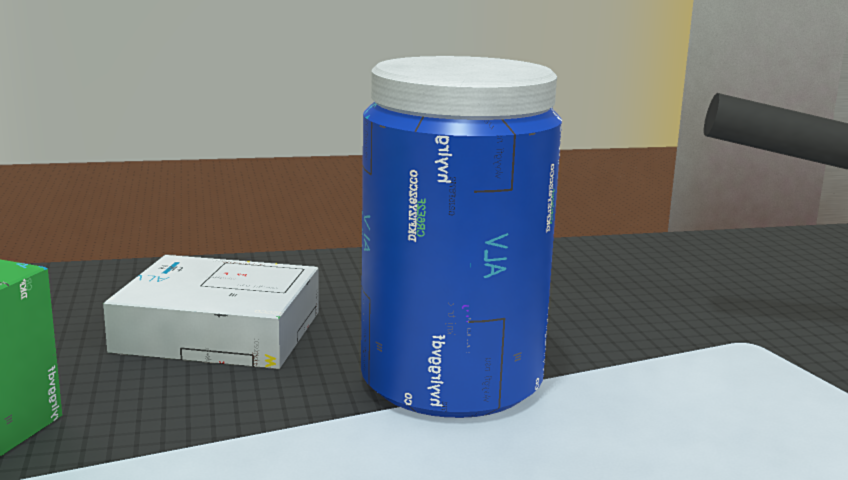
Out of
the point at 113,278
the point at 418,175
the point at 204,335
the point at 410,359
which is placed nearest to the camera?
the point at 418,175

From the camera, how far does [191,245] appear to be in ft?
11.22

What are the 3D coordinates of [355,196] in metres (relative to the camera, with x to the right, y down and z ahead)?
(-0.292, -0.185, 4.096)

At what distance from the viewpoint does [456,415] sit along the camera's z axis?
408mm

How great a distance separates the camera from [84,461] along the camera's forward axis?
0.37m

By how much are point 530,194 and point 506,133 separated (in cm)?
2.9

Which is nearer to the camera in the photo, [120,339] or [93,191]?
[120,339]

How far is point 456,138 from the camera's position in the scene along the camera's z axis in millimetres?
367

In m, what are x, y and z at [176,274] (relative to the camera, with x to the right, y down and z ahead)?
(-0.127, 0.018, 0.492)

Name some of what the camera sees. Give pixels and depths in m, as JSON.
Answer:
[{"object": "jar", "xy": [457, 232], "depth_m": 0.379}]

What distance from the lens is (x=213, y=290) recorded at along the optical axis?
472mm

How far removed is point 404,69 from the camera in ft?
1.28

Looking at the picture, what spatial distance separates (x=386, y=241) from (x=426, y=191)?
0.03 metres

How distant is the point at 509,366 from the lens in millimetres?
404

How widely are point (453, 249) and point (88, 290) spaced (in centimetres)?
25.7

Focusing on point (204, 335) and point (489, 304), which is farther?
point (204, 335)

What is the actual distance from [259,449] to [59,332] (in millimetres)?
161

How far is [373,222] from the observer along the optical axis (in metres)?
0.40
